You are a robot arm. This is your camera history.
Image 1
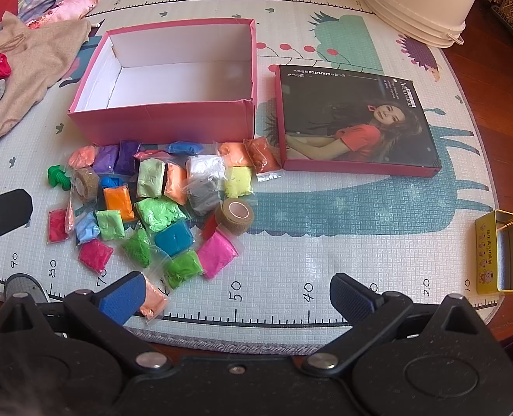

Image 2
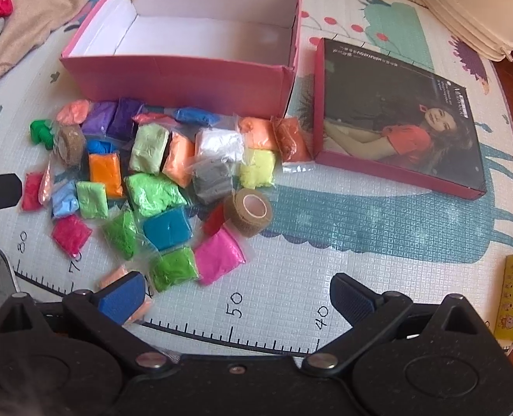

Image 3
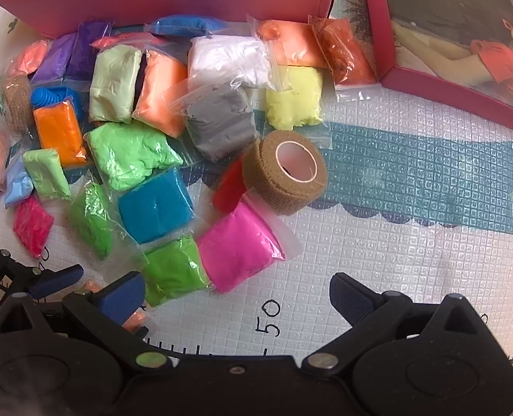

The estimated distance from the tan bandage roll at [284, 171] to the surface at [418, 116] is 135 mm.
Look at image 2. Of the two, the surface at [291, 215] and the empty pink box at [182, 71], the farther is the surface at [291, 215].
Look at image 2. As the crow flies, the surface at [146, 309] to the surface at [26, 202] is 223 mm.
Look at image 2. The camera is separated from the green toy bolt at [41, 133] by 321 mm.
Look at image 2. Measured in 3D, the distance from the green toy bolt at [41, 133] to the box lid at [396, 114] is 506 mm.
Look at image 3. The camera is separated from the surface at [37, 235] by 191 mm.
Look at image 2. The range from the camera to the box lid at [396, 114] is 359 mm.
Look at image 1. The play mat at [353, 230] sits 426 mm from the camera.
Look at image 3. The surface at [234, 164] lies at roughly 194 mm from the camera.
